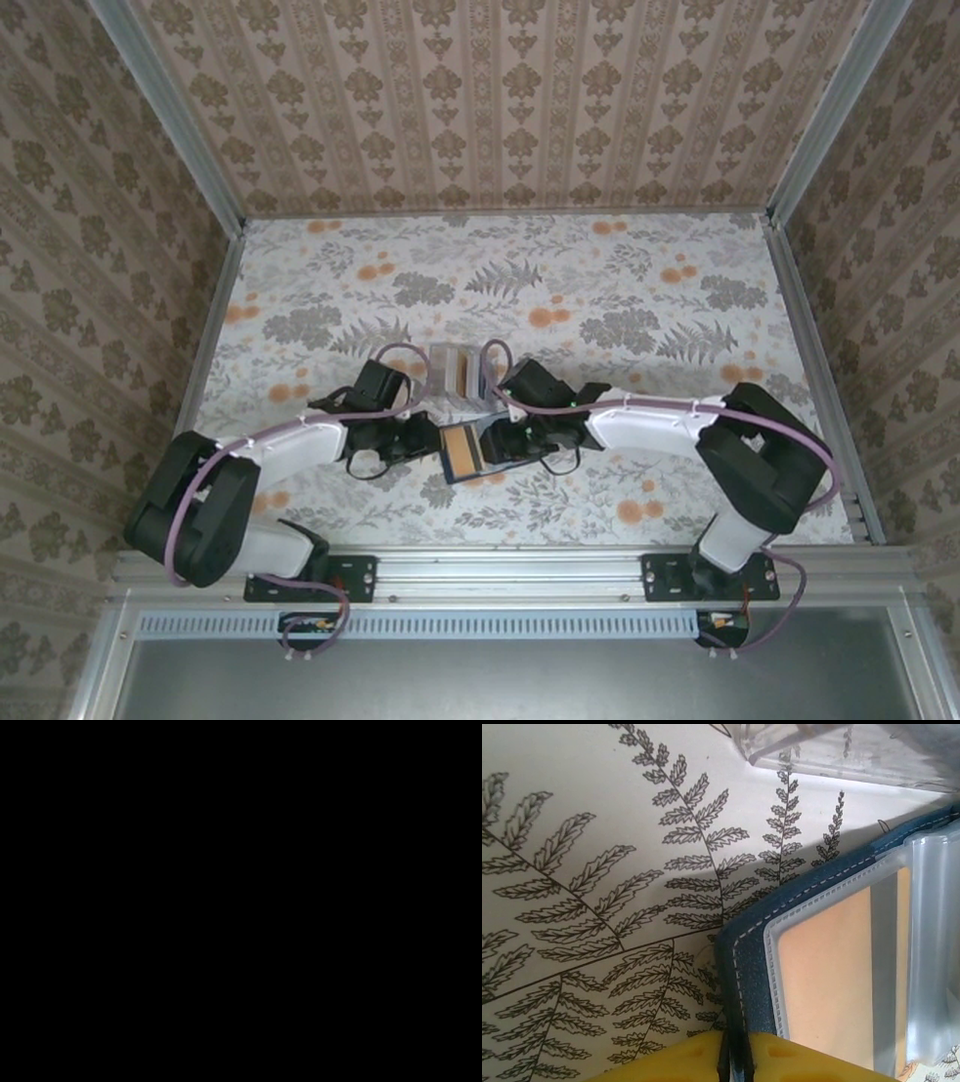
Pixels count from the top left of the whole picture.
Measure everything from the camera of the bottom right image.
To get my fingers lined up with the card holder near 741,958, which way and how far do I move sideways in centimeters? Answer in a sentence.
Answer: My estimate is 0.1 cm to the right.
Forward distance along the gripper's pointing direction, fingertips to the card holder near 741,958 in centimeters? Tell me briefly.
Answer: Roughly 0.5 cm.
